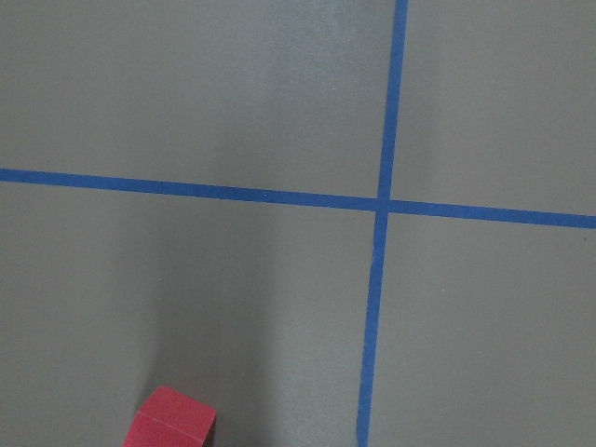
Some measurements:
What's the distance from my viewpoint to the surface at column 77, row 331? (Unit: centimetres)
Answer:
About 34.0 centimetres from the camera.
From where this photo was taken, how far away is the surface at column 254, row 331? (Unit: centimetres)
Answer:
It's roughly 34.1 centimetres from the lens.
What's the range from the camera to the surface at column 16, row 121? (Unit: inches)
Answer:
It's about 13.4 inches away.
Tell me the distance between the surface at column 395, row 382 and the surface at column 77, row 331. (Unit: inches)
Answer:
Somewhere around 10.1 inches.
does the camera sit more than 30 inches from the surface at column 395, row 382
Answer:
No.
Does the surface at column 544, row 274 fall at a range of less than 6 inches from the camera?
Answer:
No.
